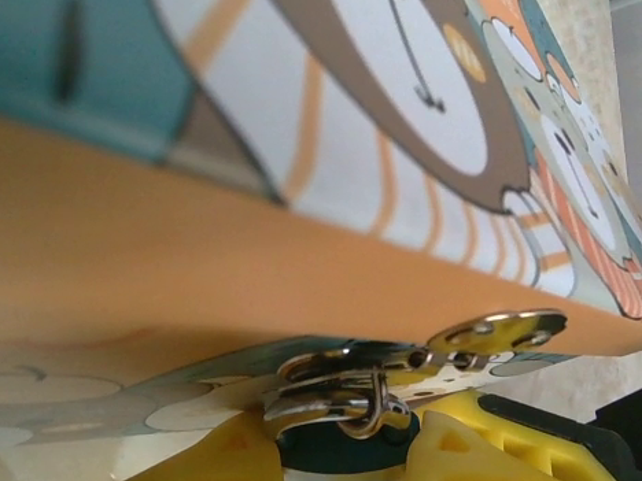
Need the closer of the surface at <408, 446> and the surface at <571, 436> to the camera. Reply in plain English.
=> In this photo, of the surface at <408, 446> and the surface at <571, 436>, the one closer to the camera is the surface at <408, 446>.
What is the depth value of the surface at <225, 472>? Round it. Reply in plain English.
=> Relative to the camera, the surface at <225, 472> sits at a depth of 0.07 m.
From this vantage point, how far off is the surface at <247, 448>? Round it. Reply in plain English.
=> The photo places the surface at <247, 448> at a depth of 0.08 m.
Camera distance of the surface at <120, 476>? Round it. Reply in plain English.
=> The range from the camera to the surface at <120, 476> is 0.12 m.
distance from camera to the surface at <258, 467>? Round it. Reply in plain English.
=> Along the camera's viewing axis, the surface at <258, 467> is 0.07 m out.
What's the spatial distance between the surface at <408, 446> and the surface at <147, 443>? Round it. Reply in plain English.
=> From the surface at <408, 446> to the surface at <147, 443> it is 0.07 m.
